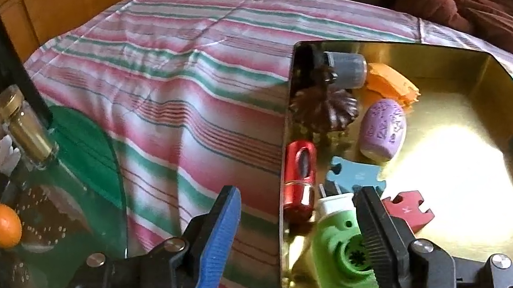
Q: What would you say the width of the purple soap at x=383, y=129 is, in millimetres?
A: I'd put it at 42 millimetres.
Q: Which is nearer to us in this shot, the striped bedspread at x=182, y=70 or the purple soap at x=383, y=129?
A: The purple soap is closer to the camera.
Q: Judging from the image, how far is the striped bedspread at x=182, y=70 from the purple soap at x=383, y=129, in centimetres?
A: It comes to 26.2 centimetres.
